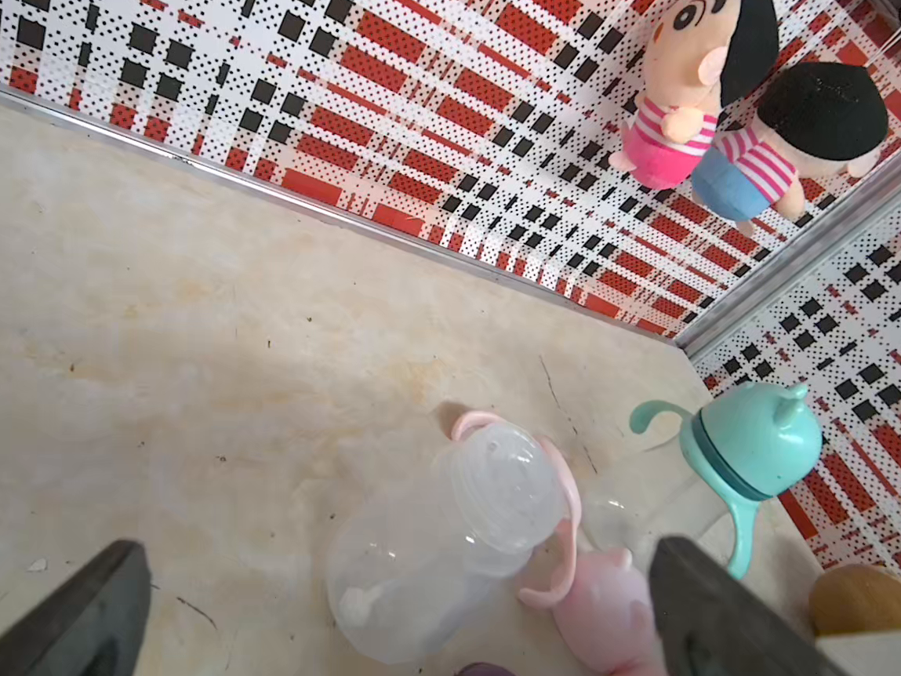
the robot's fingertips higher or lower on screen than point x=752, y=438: lower
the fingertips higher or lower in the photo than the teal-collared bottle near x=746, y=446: lower
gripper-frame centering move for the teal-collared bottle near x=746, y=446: 243 mm right, then 182 mm down
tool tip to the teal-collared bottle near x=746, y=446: 370 mm
